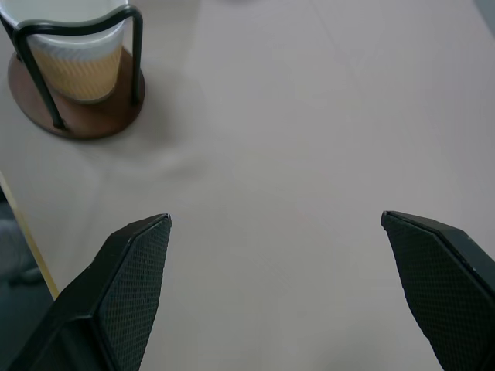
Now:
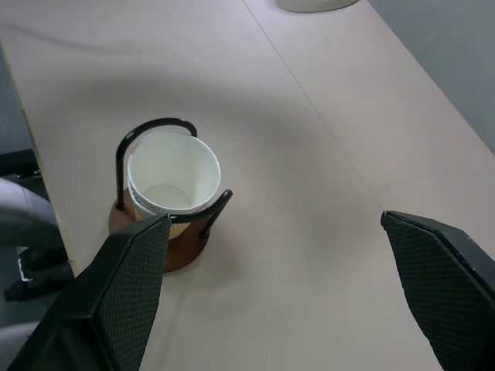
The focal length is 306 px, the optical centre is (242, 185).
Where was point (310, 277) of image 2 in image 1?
[267, 159]
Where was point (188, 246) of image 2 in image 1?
[116, 111]
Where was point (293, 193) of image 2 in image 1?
[255, 63]
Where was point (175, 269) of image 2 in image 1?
[100, 137]
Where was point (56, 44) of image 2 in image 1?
out of view
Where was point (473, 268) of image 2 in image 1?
on the gripper
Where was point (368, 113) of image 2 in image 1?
out of view
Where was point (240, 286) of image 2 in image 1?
[181, 162]
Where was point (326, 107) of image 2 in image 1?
out of view
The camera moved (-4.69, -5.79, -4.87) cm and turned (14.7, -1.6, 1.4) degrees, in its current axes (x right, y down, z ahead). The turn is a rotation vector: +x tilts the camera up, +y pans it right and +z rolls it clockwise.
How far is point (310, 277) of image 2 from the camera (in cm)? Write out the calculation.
Same point in image 1: (267, 159)
Lens distortion: small
Without the rotation = (267, 159) rotated by (-14.7, 1.6, -1.4) degrees = (276, 237)
Shift in y = 237 - 277 = -40 px
Pixels from centre = 237 - 185 = 52 px
Depth = (focal length * move down - pixels from centre * move ahead) / shift = (306 * (-5.79) - 52 * (-4.87)) / (-40) = (-1771.74 - (-253.24)) / (-40) = -1518.5 / (-40) = 38.0 cm
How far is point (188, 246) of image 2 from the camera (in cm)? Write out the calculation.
Same point in image 1: (116, 111)
Lens distortion: small
Without the rotation = (116, 111) rotated by (-14.7, 1.6, -1.4) degrees = (128, 194)
Shift in x = 128 - 188 = -60 px
Pixels from centre = 128 - 242 = -114 px
Depth = (focal length * move right - pixels from centre * move ahead) / shift = (306 * (-4.69) - (-114) * (-4.87)) / (-60) = (-1435.14 - 555.18) / (-60) = -1990.32 / (-60) = 33.2 cm
